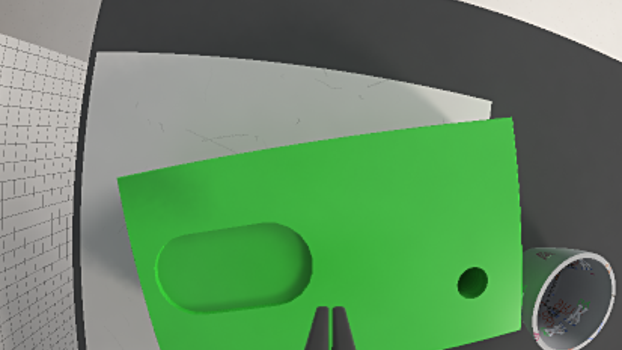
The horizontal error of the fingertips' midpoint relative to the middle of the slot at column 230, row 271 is 4 cm.
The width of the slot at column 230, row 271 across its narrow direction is 4 cm.
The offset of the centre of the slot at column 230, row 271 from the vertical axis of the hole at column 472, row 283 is 11 cm.
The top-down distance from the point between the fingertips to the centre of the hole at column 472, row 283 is 7 cm.
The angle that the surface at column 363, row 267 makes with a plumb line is 90°.
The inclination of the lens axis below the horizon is 86°.
